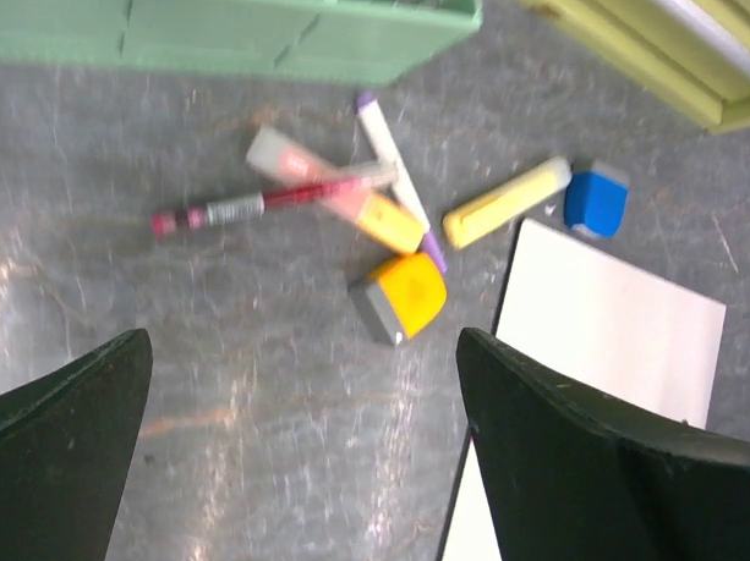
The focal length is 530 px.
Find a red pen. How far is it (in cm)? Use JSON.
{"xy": [253, 203], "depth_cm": 28.2}
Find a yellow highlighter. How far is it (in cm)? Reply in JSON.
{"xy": [507, 203], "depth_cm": 35.9}
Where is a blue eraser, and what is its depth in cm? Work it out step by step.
Position in the image: (596, 201)
Opposite edges: (590, 236), (601, 163)
Span in pixels = √((601 − 590)² + (236 − 163)²) = 74 px
Physical span ≈ 5.4 cm
Distance from the camera = focal length × physical span ÷ span in pixels = 530 × 5.4 ÷ 74 = 38.7 cm
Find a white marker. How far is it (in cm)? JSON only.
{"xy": [390, 160], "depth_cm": 32.6}
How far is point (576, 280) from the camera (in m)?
0.403
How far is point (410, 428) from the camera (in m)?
0.344
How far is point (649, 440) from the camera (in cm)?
7.2
